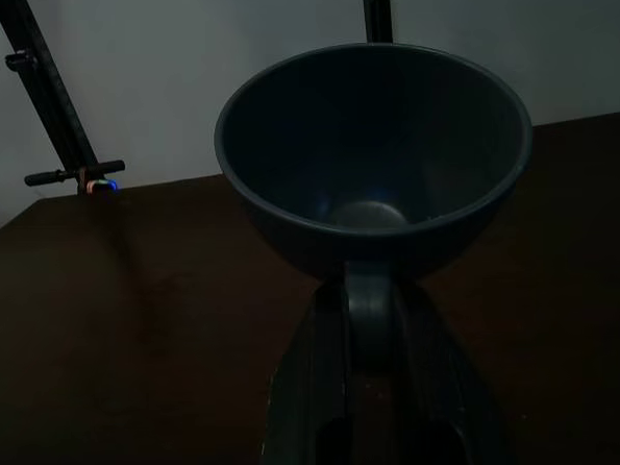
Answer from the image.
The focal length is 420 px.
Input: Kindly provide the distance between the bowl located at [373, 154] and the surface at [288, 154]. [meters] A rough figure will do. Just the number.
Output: 0.04
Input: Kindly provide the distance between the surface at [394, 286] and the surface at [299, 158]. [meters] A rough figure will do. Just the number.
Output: 0.08
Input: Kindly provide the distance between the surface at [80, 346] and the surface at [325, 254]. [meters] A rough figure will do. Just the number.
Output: 0.31
